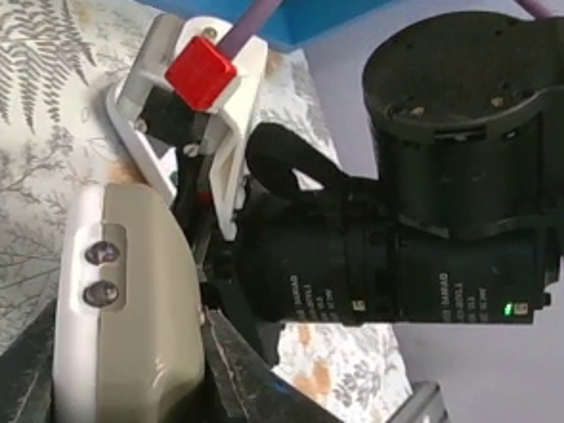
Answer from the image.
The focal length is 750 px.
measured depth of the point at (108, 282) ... 10.5 centimeters
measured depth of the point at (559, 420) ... 78.9 centimeters
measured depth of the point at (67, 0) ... 44.7 centimeters
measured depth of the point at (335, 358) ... 63.9 centimeters
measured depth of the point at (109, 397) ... 9.4 centimeters
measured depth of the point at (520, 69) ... 23.8 centimeters
